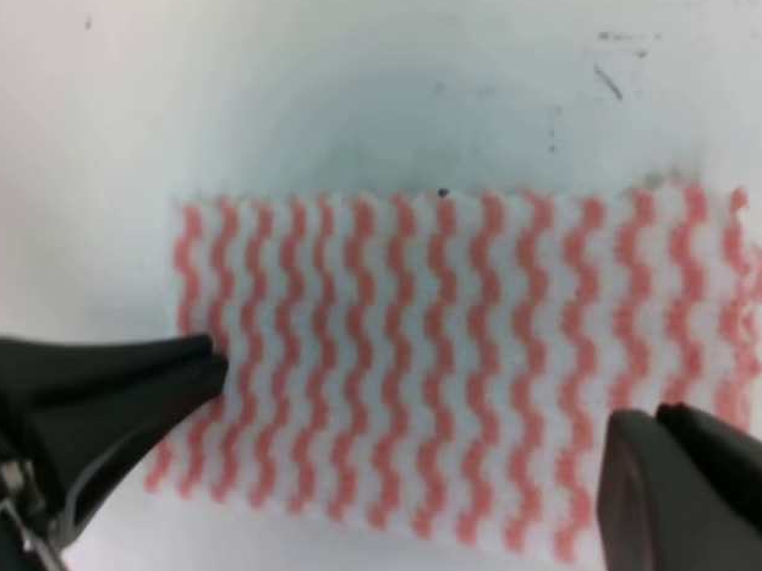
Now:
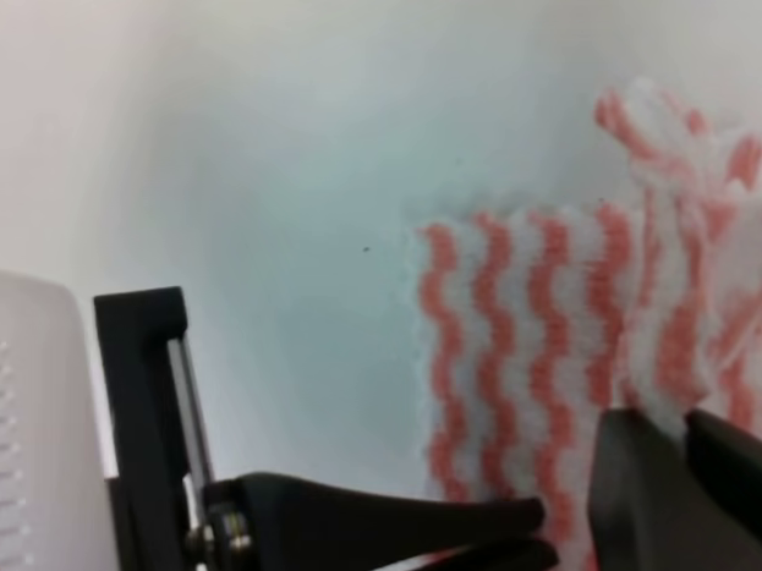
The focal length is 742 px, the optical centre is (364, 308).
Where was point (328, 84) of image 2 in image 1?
[106, 128]
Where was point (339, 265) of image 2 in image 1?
[120, 256]
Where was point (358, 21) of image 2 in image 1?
[125, 83]
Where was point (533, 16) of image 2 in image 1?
[236, 72]
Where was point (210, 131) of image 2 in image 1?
[23, 169]
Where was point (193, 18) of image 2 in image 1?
[8, 90]
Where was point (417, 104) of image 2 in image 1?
[167, 136]
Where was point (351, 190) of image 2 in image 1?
[126, 200]
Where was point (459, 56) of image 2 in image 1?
[192, 102]
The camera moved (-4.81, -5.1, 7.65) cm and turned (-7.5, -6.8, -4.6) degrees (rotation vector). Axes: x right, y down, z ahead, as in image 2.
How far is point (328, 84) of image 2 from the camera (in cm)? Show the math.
In image 1: (106, 128)
Lens distortion: small
Corrected for the turn = (106, 128) rotated by (7.5, 6.8, 4.6) degrees = (212, 12)
Parallax in x = 212 - 328 = -116 px
Pixels from centre = 212 - 364 = -152 px
Depth = (focal length · move right - pixels from centre · move ahead) / parallax = (742 · (-4.81) - (-152) · 7.65) / (-116) = (-3569.02 - (-1162.8)) / (-116) = -2406.22 / (-116) = 20.7 cm
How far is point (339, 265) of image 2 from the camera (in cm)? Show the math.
In image 1: (120, 256)
Lens distortion: small
Corrected for the turn = (120, 256) rotated by (7.5, 6.8, 4.6) degrees = (219, 144)
Parallax in y = 144 - 265 = -121 px
Pixels from centre = 144 - 308 = -164 px
Depth = (focal length · move down - pixels from centre · move ahead) / parallax = (742 · (-5.1) - (-164) · 7.65) / (-121) = (-3784.2 - (-1254.6)) / (-121) = -2529.6 / (-121) = 20.9 cm
